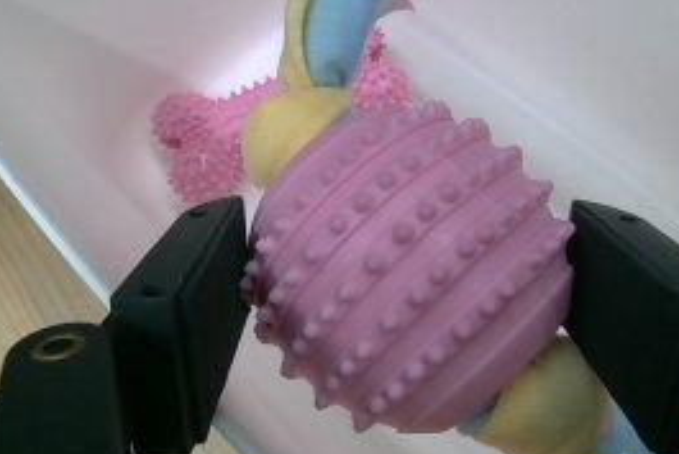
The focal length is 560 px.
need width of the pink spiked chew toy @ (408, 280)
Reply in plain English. A grasp on the pink spiked chew toy @ (408, 280) requires a jaw opening of about 51 mm.
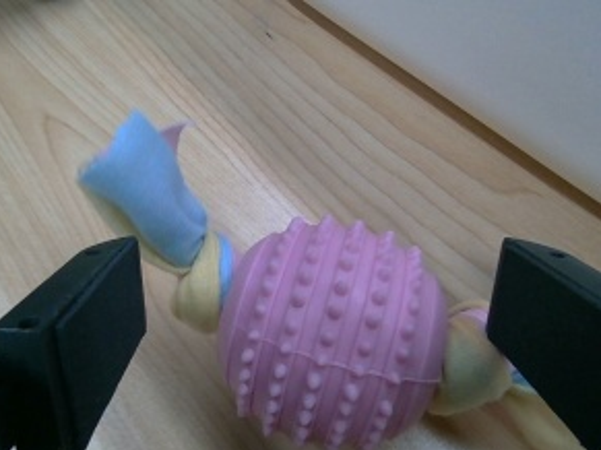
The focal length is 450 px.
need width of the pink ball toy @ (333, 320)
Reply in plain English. A grasp on the pink ball toy @ (333, 320) requires a jaw opening of about 48 mm.
